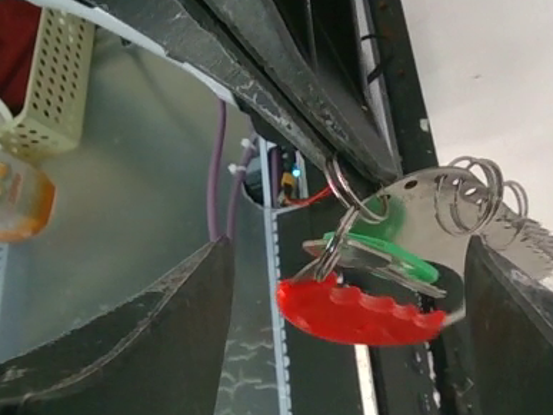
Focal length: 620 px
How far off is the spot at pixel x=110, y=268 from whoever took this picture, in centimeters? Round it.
Maybe 64 centimeters.
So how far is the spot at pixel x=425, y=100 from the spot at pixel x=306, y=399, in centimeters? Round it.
Estimated: 27 centimeters.
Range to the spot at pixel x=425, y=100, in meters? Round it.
I'd say 0.53 meters.
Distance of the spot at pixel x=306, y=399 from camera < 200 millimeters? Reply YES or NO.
NO
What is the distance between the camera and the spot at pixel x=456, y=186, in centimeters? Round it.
It's 17 centimeters away.
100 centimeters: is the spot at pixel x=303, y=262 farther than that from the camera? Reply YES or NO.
NO
